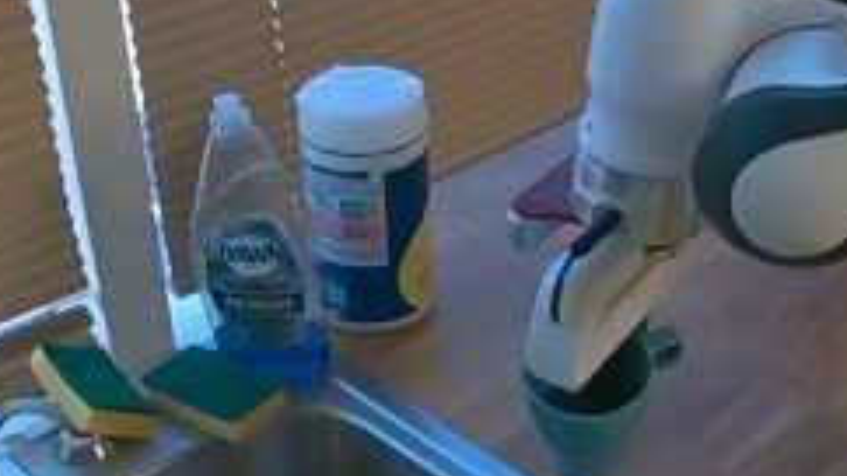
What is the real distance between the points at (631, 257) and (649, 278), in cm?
4.9
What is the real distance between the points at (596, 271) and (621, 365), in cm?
13.2
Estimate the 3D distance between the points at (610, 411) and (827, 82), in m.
0.328
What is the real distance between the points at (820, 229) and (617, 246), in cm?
16.3
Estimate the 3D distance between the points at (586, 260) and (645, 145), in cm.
7.5
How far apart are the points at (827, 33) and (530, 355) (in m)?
0.253
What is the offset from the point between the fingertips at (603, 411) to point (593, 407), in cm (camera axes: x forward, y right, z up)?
-0.8, -0.8, 0.3
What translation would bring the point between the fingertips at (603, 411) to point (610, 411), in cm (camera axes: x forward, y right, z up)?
-1.6, 0.3, 0.2
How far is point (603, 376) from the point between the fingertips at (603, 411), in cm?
4.5
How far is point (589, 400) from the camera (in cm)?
95.9
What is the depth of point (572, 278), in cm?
80.8
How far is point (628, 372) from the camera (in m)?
0.946
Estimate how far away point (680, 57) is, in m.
0.767
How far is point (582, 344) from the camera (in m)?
0.823
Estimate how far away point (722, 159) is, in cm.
70.6
